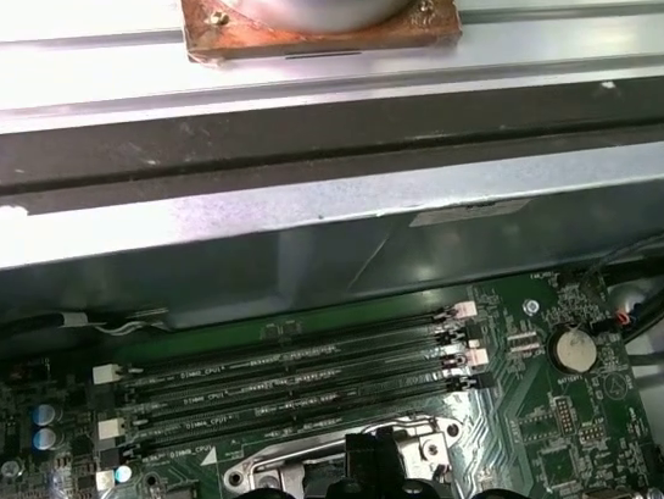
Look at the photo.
depth from camera for the surface at (496, 341)
[A] 37.9 cm
[B] 22.2 cm
Answer:
[B] 22.2 cm
In the actual world, the surface at (101, 314) is how far from the surface at (496, 341)?
[A] 8.4 cm
[B] 11.8 cm
[C] 5.9 cm
[D] 16.6 cm
Answer:
[D] 16.6 cm
What's the distance to the surface at (101, 314) from the camera position?
[A] 36.2 cm
[B] 79.3 cm
[C] 173.9 cm
[D] 16.5 cm
Answer:
[D] 16.5 cm
how far away is the surface at (447, 341) from the camera in this shot
[A] 13.7 cm
[B] 33.0 cm
[C] 21.3 cm
[D] 51.1 cm
Answer:
[C] 21.3 cm
Which one is more in the foreground, the surface at (600, 423) or the surface at (511, 109)?
[A] the surface at (600, 423)
[B] the surface at (511, 109)
Answer:
[B] the surface at (511, 109)
